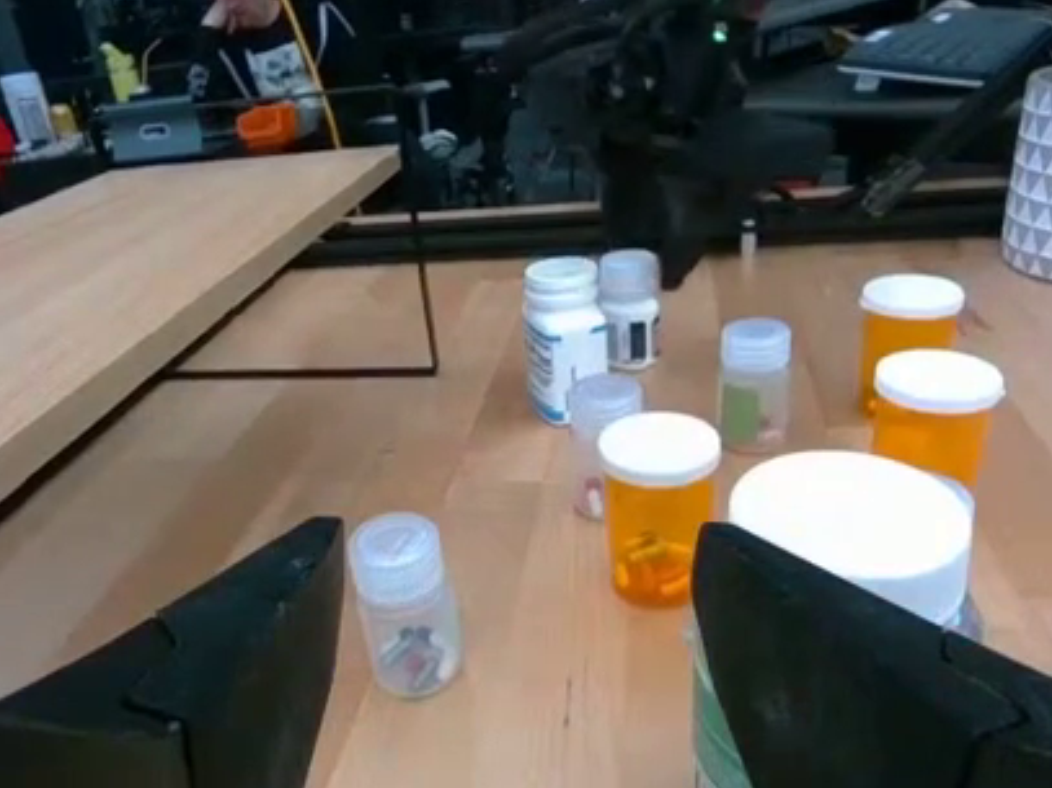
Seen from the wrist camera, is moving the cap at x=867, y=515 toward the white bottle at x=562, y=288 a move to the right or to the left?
left
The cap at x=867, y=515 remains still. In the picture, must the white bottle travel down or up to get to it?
down
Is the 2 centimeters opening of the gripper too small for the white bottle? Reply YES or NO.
YES
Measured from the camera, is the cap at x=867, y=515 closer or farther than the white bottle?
closer
